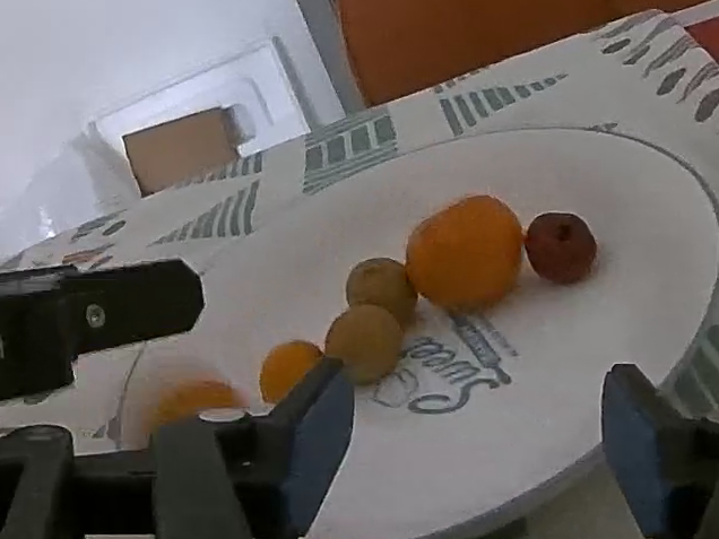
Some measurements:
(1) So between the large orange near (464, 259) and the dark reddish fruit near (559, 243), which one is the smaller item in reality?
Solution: dark reddish fruit
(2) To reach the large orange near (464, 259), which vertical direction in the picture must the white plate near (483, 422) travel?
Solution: up
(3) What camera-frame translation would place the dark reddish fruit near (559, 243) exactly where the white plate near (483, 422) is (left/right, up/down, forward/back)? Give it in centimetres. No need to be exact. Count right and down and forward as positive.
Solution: (-3, 5, -4)
